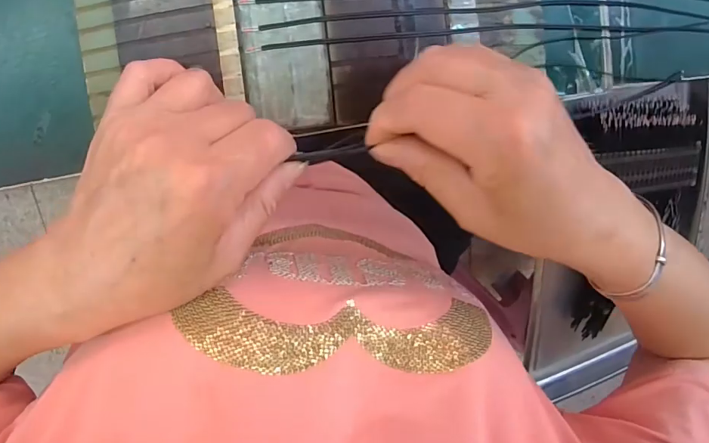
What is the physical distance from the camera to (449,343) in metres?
0.21

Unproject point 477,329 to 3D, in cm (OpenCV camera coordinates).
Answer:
(6.2, 5.4, 22.1)

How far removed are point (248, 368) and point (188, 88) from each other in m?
0.12

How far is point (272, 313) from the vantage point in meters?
0.20

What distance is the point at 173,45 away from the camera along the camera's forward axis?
0.21 metres

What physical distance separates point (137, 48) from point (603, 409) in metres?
0.36

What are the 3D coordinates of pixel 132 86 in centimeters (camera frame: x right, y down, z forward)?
(-9.3, -5.6, 17.4)

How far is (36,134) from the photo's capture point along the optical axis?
0.22 m

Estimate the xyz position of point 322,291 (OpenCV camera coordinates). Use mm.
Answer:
(-14, 32, 214)

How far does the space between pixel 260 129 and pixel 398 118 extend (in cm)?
5.6

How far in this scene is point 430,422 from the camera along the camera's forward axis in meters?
0.18

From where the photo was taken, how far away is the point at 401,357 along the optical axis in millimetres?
199

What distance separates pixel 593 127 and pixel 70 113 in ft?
1.89

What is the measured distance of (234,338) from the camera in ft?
0.60

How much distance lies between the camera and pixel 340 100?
0.782 ft

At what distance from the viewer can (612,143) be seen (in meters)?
0.54
